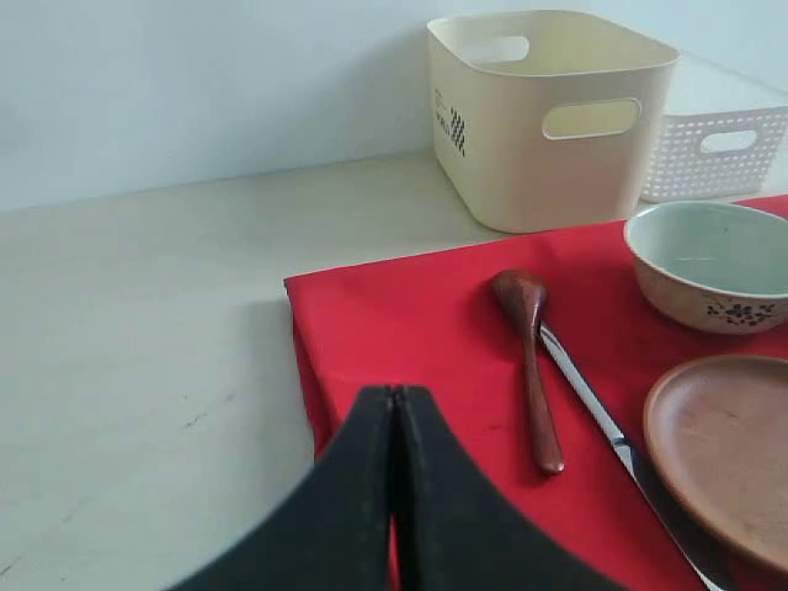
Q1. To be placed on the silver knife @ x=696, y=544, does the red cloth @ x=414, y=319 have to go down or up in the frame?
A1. down

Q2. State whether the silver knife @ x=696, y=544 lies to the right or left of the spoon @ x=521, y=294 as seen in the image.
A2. right

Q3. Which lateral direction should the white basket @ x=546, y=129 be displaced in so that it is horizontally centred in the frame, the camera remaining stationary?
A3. left

